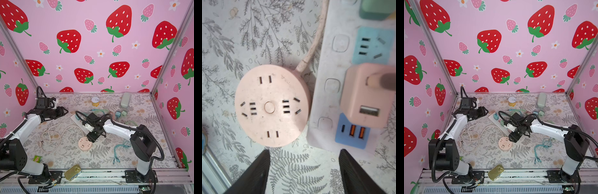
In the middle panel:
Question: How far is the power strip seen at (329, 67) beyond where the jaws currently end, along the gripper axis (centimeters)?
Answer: 5.6 cm

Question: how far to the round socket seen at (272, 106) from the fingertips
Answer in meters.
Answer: 0.069 m

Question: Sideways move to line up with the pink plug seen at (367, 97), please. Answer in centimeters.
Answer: 4.2 cm to the right

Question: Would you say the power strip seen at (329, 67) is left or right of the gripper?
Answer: right

